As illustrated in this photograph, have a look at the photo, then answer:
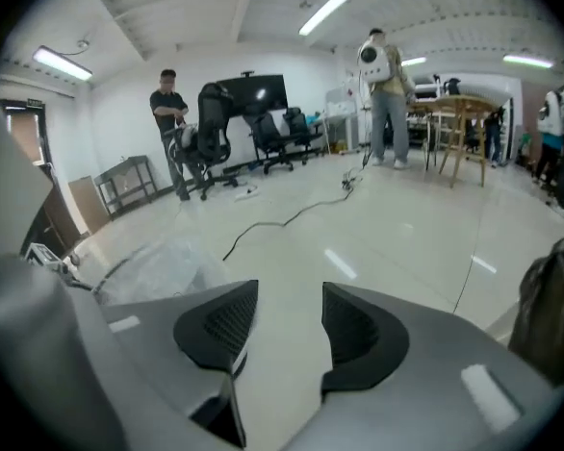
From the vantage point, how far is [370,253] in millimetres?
462

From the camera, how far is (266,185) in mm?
1432

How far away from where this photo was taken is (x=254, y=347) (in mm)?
296

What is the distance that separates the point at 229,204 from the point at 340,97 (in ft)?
11.049

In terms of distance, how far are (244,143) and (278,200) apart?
2379 millimetres

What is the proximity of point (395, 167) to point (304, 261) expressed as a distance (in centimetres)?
155.7

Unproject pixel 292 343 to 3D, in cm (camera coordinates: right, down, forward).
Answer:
(2.0, 27.8, 29.1)

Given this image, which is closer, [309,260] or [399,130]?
[309,260]

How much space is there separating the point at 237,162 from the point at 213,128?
5.567 feet

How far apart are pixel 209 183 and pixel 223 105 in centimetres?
85.8

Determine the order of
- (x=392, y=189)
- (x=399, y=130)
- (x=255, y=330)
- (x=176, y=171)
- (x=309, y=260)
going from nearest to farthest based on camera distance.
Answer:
(x=255, y=330) → (x=309, y=260) → (x=392, y=189) → (x=399, y=130) → (x=176, y=171)

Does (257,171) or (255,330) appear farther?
(257,171)

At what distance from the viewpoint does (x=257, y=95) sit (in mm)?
1958

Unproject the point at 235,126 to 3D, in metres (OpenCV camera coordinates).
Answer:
(-0.963, -1.963, 2.485)

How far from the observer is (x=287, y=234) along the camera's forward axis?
66.2 cm

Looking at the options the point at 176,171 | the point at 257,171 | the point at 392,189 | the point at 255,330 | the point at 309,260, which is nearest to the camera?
the point at 255,330

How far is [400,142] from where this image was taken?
1095 mm

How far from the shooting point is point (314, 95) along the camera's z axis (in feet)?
8.518

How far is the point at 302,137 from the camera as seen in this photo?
6.048ft

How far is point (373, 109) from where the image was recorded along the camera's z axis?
1132mm

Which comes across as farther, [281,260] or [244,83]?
[244,83]

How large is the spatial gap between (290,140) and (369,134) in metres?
3.266

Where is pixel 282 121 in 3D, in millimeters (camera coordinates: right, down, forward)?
(-16, -2144, 2587)
